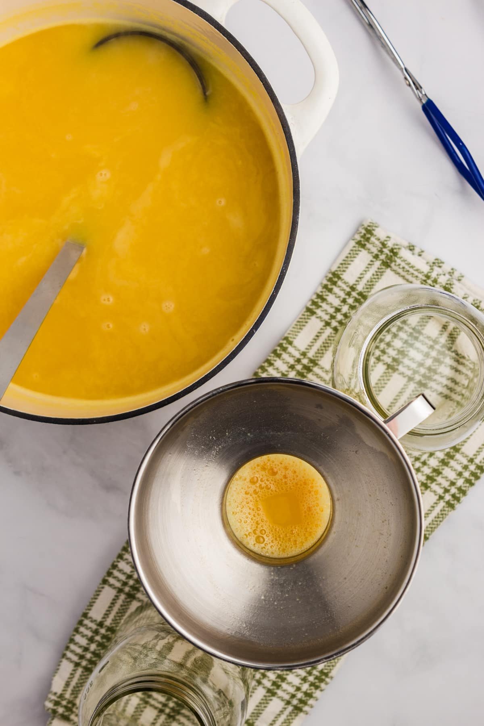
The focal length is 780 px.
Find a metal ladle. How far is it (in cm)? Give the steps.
Pixel: (162, 40)
Endpoints: (111, 32), (204, 76)
Apparent size = √((204 - 111)² + (76 - 32)²) = 103 px
Physical size ≈ 5.8 cm
Distance from the camera = focal length · physical size / apparent size = 780 · 5.8 / 103 = 43.9 cm
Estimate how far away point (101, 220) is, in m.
0.443
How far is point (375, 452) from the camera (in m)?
0.390
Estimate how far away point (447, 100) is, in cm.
47.3
